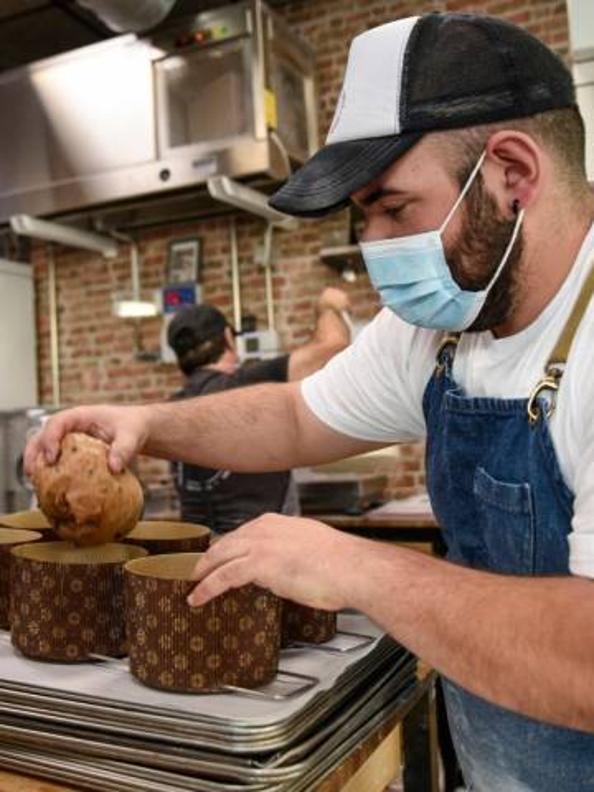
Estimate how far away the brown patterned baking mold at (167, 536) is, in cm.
117.5
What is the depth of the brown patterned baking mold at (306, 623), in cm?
103.7
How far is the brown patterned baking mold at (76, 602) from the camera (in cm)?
97.4
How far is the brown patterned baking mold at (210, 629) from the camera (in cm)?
87.9
